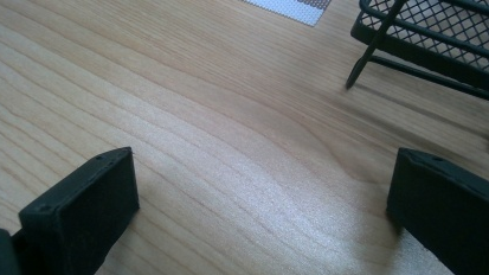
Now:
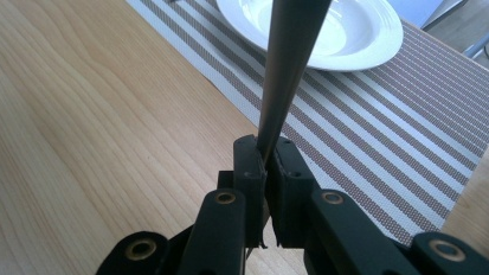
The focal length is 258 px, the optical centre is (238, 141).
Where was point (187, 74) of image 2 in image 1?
out of view
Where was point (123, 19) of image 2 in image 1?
out of view
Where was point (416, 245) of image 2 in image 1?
on the gripper
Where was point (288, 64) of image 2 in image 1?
out of view
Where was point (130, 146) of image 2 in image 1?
out of view
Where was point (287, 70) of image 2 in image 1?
out of view
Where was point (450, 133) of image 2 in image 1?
out of view
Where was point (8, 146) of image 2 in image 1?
out of view
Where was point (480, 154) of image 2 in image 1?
out of view
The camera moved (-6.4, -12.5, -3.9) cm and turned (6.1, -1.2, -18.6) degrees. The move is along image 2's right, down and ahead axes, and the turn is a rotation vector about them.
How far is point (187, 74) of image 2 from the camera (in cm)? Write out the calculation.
Match in image 1: out of view, so can't triangulate
Depth: about 25.3 cm
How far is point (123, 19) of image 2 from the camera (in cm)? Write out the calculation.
Match in image 1: out of view, so can't triangulate
Depth: about 28.3 cm
